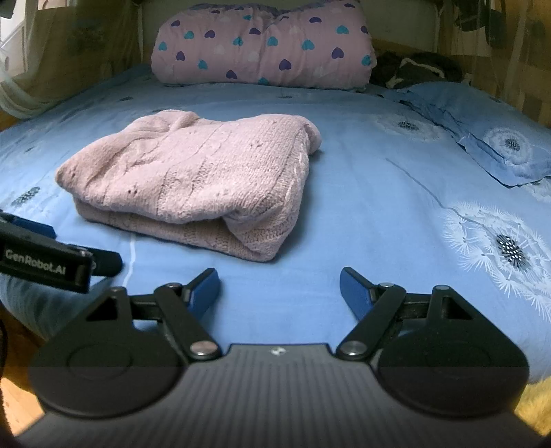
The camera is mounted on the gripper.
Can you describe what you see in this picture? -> My black gripper is in front of a folded pale pink cloth on a blue sheet with dandelion-like white prints, with a pink heart-patterned cushion or rolled bedding behind it.
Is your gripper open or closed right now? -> It is open.
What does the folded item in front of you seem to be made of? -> It seems to be made of soft, fluffy terry cloth, like a towel.
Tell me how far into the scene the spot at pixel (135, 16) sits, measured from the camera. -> roughly 1.085 m
